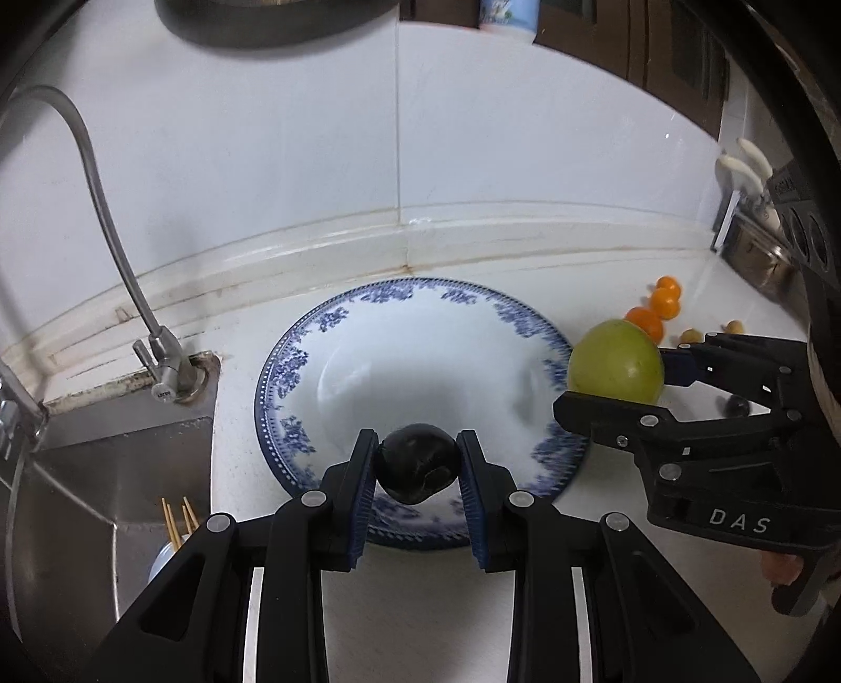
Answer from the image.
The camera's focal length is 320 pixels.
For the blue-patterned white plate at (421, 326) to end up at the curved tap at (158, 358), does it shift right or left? left
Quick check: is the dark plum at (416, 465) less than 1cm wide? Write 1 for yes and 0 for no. 0
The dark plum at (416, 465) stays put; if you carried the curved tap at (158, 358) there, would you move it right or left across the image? right
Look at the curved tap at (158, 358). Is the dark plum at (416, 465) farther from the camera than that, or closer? closer
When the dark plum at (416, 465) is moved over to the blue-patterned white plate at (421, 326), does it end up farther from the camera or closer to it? farther
